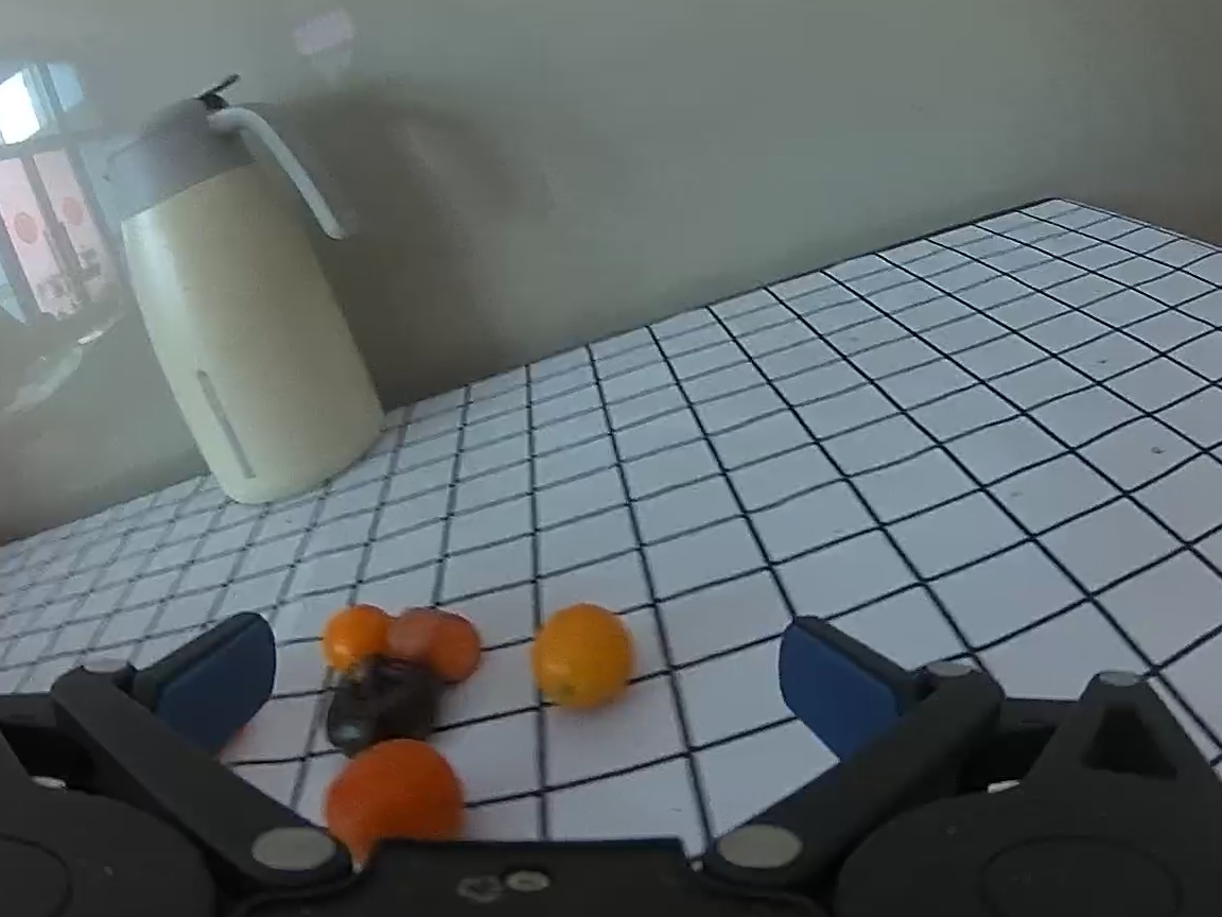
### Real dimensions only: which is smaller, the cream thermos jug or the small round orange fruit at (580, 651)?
the small round orange fruit

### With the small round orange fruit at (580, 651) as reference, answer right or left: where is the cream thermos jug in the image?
left

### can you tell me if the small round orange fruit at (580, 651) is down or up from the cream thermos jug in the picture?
down

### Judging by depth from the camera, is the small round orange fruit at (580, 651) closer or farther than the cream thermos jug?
closer

